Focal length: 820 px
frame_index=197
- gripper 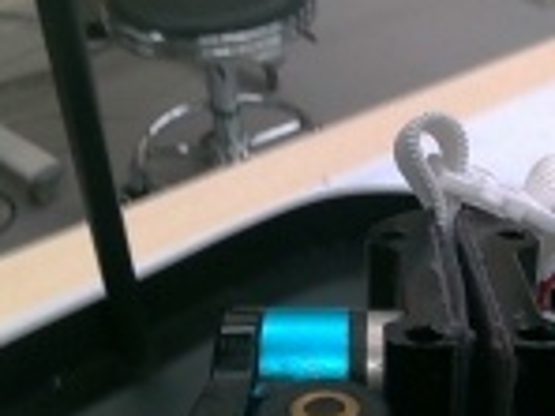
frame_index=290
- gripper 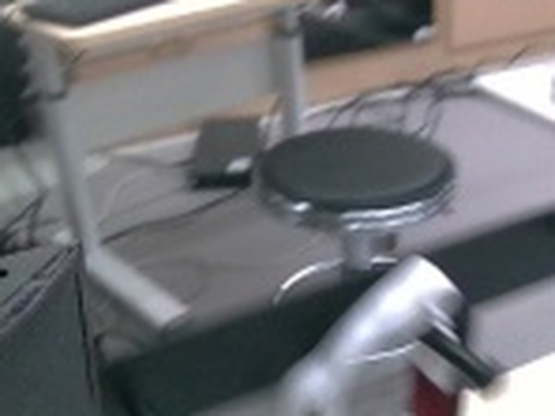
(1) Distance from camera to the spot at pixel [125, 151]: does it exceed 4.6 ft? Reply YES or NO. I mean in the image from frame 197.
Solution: YES
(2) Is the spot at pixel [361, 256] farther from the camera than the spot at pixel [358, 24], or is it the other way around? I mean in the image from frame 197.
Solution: I'd go with the spot at pixel [358, 24].
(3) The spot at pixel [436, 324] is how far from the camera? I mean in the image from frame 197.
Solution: 0.3 ft.
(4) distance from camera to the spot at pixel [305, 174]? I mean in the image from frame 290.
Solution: I'd estimate 4.2 ft.
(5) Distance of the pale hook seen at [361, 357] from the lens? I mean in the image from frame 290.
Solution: Somewhere near 0.6 ft.
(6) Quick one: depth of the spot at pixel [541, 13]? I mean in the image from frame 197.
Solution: It's 7.0 ft away.
